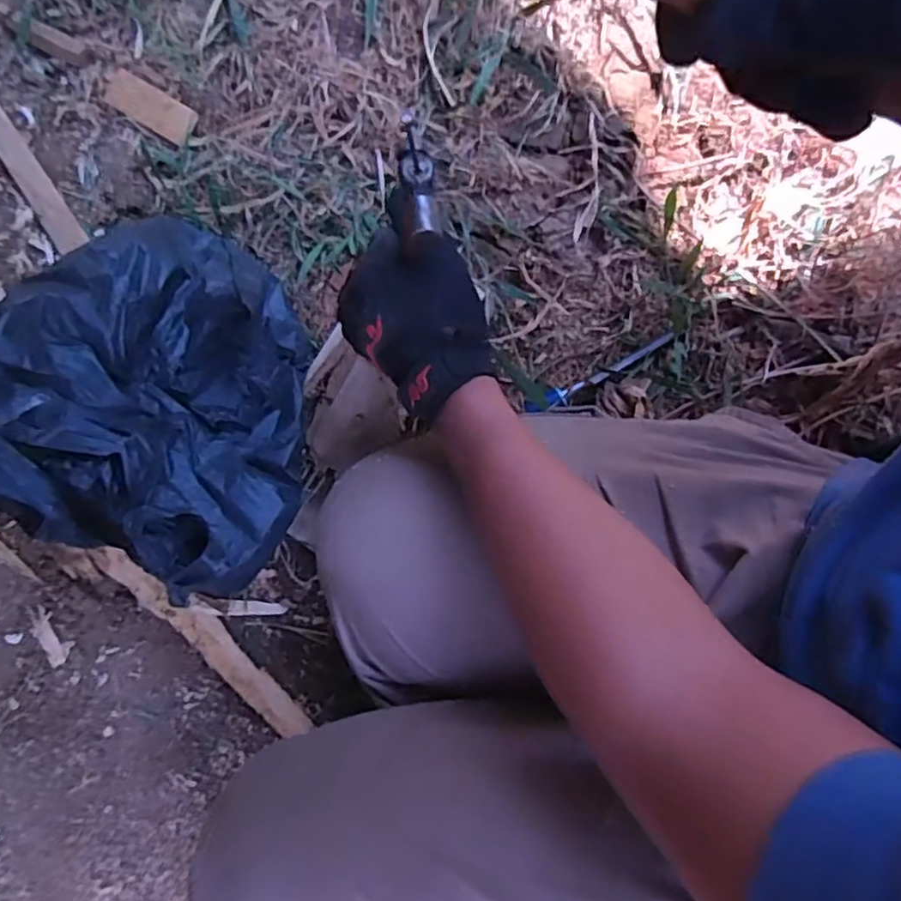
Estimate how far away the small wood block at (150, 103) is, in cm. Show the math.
Edge pixels: (104, 81), (192, 133)
Physical size ≈ 9.4 cm
Size in pixels = sqrt((192 - 104)^2 + (133 - 81)^2) = 102 px
Focal length ≈ 640 px
Distance from the camera = focal length * physical size / size in pixels = 640 * 9.4 / 102 = 59.0 cm
